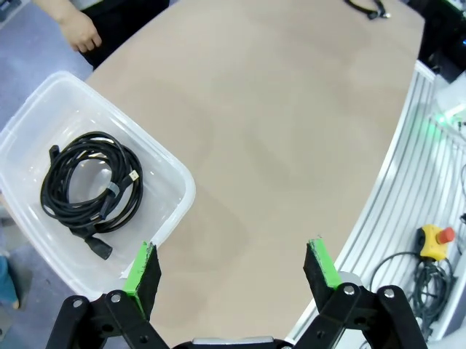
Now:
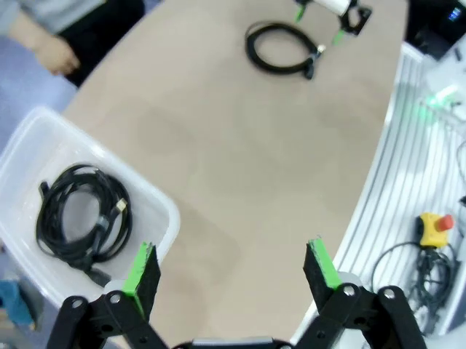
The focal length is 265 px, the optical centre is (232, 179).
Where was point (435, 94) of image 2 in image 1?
[444, 112]
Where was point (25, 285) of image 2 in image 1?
[15, 260]
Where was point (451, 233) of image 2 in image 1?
[450, 248]
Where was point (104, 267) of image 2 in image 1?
[106, 238]
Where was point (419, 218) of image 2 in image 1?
[420, 230]
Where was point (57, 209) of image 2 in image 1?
[66, 173]
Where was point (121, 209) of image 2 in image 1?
[133, 179]
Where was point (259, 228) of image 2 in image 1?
[268, 215]
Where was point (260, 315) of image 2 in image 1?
[260, 305]
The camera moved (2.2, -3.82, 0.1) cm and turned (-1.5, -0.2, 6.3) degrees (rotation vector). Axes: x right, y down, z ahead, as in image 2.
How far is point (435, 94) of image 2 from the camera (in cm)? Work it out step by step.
In image 1: (444, 112)
Lens distortion: too large to triangulate
Depth by eye: about 64.5 cm
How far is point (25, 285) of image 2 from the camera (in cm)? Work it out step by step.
In image 1: (15, 260)
Lens distortion: too large to triangulate
Depth by eye: about 116.6 cm
